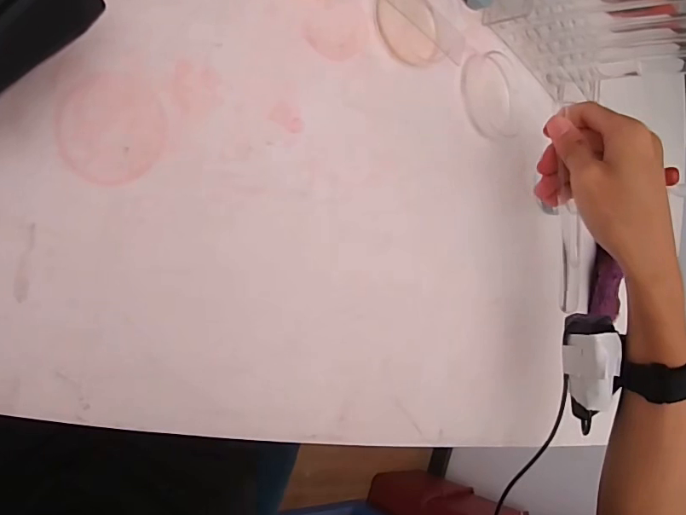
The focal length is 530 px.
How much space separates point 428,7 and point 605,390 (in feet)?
0.923

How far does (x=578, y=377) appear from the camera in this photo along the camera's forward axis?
0.326 metres

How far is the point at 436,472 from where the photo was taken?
163.7cm

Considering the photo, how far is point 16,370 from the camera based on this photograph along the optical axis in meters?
0.177

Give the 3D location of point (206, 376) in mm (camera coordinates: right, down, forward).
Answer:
(-65, 56, 239)

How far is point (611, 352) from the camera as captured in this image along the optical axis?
309 mm

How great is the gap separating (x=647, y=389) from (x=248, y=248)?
259 millimetres

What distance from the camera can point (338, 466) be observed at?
135.9 centimetres

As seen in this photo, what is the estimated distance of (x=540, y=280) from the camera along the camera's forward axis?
0.454m

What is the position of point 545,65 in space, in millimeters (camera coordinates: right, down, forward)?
(184, -178, 430)

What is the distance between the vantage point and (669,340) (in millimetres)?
278

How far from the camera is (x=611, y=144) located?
0.946 feet

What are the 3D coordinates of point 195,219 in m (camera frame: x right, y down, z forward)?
(-0.066, -0.018, 0.233)

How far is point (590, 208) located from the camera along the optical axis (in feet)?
0.953
